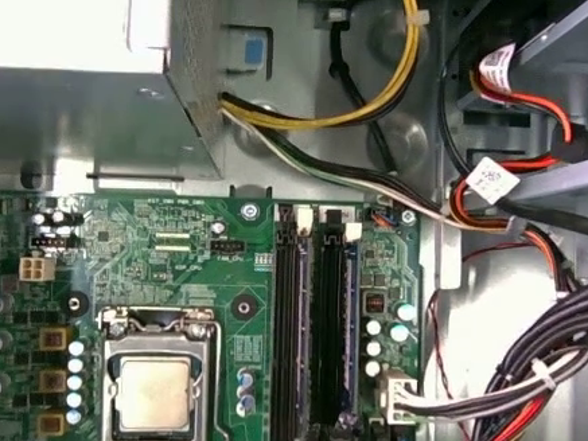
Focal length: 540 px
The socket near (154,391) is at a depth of 23.0 cm.
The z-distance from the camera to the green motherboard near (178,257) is 24.0 cm.
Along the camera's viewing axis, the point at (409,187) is 24.0 cm out.
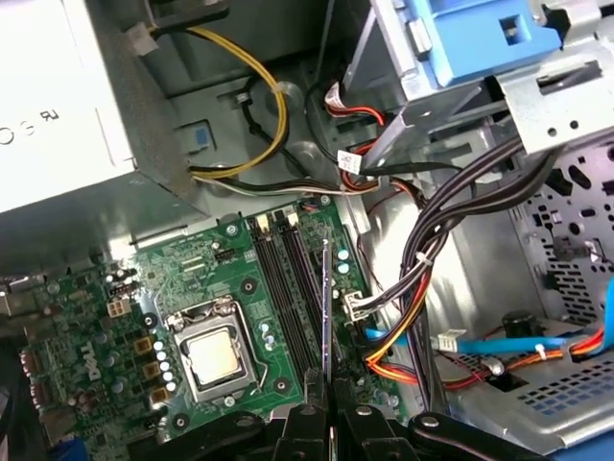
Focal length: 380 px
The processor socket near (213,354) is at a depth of 26.8 cm.
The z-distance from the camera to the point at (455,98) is 15.9 cm.
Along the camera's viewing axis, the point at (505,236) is 31.7 cm out.
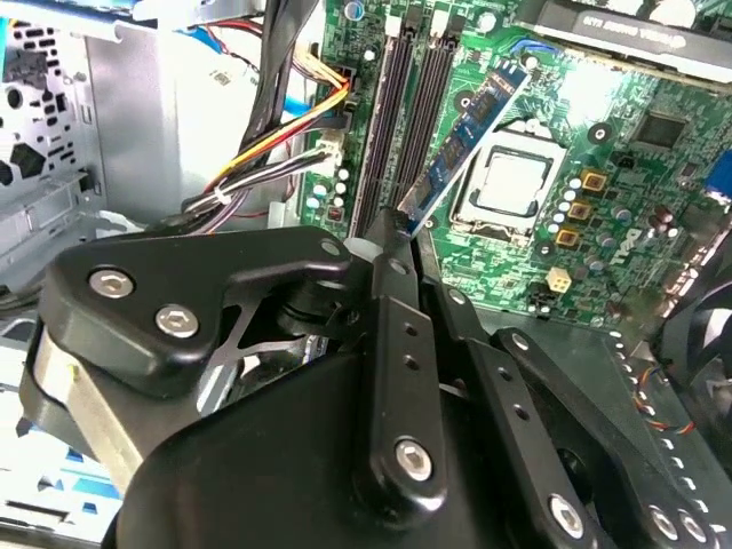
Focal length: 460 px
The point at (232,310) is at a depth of 9.9 cm.
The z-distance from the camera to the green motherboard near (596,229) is 27.4 cm.
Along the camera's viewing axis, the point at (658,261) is 28.1 cm out.
